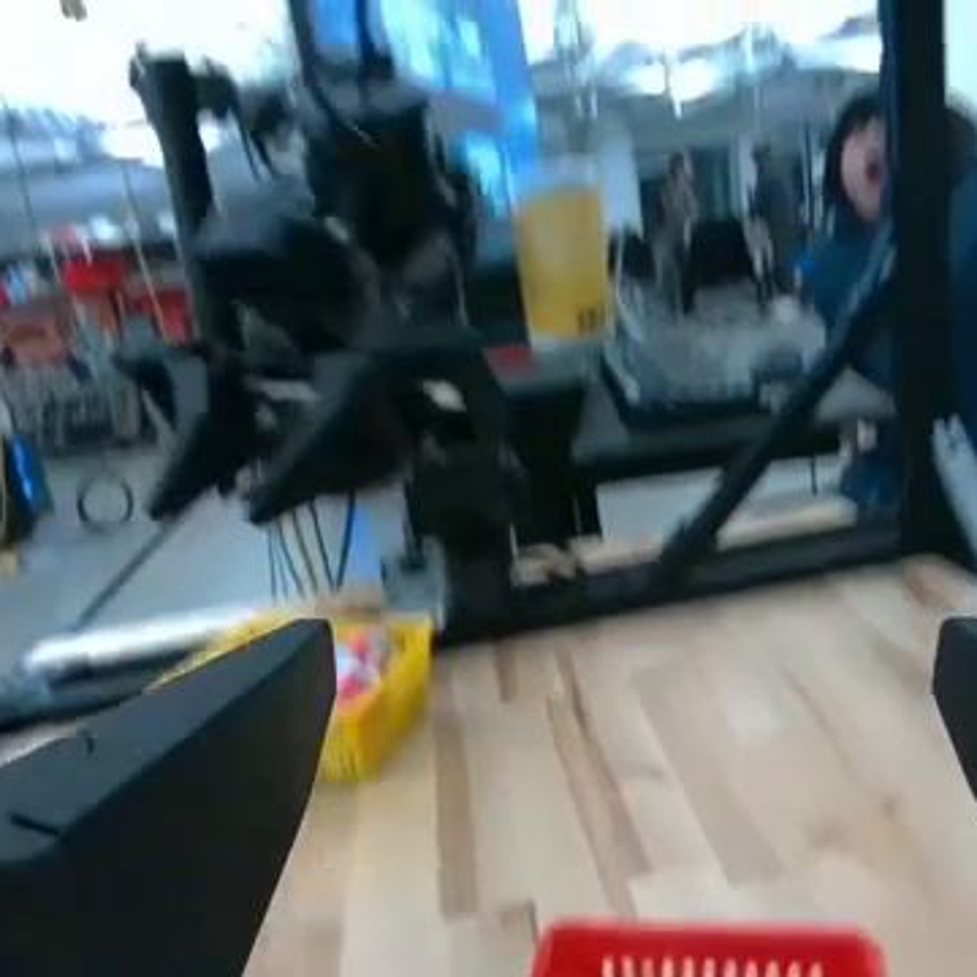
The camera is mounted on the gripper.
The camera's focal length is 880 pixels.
How far is the yellow basket at pixel (x=375, y=720) from me, looking through this camera? Roughly is fine. Answer in a sentence.
In this image, the depth of the yellow basket at pixel (x=375, y=720) is roughly 519 mm.

Sideways move to line up with the yellow basket at pixel (x=375, y=720), please. Roughly is fine. Answer in a sentence.
In the left-right direction, the yellow basket at pixel (x=375, y=720) is displaced from the claw by 121 mm to the left.

Determine, in the wrist camera frame, whether the TCP must shift up or down to point straight at the yellow basket at pixel (x=375, y=720). Answer in a sentence.
To line up on the yellow basket at pixel (x=375, y=720), the camera view shows the gripper should go down.

